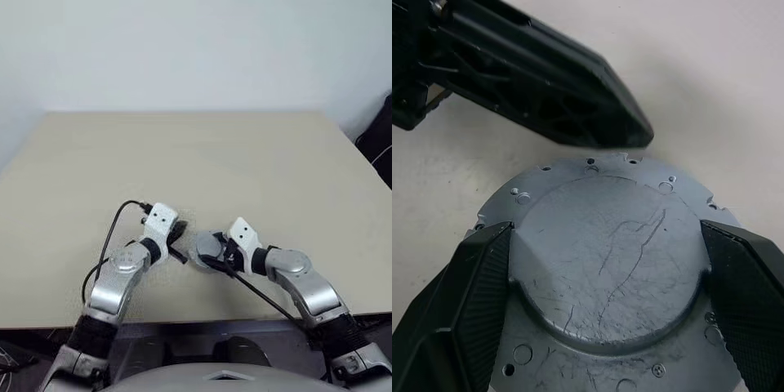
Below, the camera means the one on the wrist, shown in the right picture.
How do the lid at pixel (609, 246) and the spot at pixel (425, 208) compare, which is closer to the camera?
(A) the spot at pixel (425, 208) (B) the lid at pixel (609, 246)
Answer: (B)
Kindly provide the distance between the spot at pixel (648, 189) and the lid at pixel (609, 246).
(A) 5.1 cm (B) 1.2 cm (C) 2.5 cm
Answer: (C)
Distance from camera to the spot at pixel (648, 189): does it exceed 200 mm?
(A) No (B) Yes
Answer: (A)
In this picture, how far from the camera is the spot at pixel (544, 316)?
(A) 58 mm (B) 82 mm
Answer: (B)
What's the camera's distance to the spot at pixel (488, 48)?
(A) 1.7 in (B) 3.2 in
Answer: (B)
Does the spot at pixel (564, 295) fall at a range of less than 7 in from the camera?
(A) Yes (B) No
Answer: (A)
